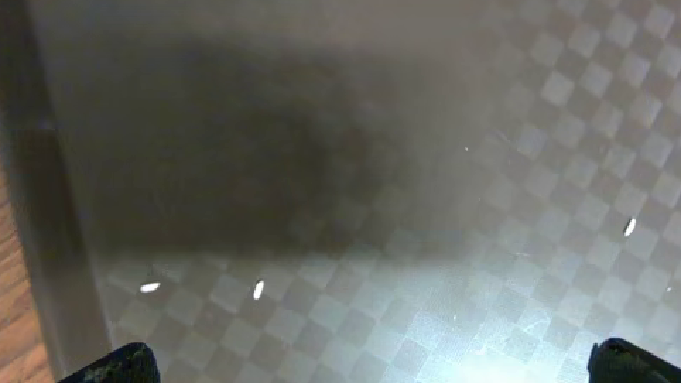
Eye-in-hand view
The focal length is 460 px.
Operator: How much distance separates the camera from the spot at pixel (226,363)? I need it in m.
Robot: 0.180 m
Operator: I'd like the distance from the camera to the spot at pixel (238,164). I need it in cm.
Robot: 18.6 cm
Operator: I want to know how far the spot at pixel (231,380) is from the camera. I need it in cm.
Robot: 17.9 cm
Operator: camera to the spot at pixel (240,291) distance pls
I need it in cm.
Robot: 18.2 cm
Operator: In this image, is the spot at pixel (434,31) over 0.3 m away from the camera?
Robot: no
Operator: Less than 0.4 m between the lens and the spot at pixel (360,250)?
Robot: yes
